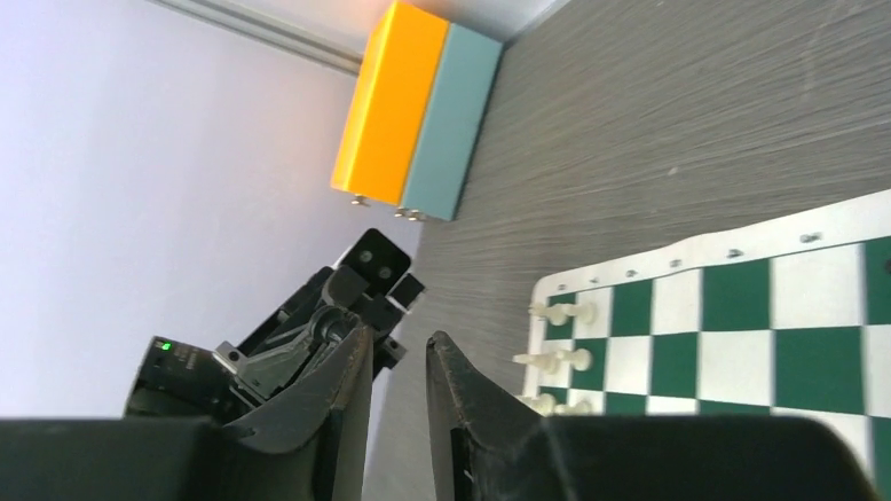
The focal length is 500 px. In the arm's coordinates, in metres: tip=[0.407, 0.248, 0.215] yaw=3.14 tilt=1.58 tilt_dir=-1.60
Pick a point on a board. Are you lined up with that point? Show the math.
Board: pixel (744, 326)
Going straight down, the gripper lands at: (814, 450)
Gap right in the image: about 0.002 m
Gap up in the image: about 0.064 m
Image right, in the arm's axes = (cos(yaw), sin(yaw)) = (cos(3.14), sin(3.14)) = (-1.000, 0.002)
Image up, in the arm's axes = (-sin(yaw), cos(yaw)) = (-0.002, -1.000)
Move = gap right * image right + gap up * image up = 0.002 * (-1.000, 0.002) + 0.064 * (-0.002, -1.000) = (-0.002, -0.064) m
Target = tip + move = (0.407, 0.248) + (-0.002, -0.064) = (0.405, 0.184) m
Distance to move = sqrt((-0.002)^2 + (-0.064)^2) = 0.064 m
Lined up (within 0.02 m)? 0.064 >= 0.02, so no
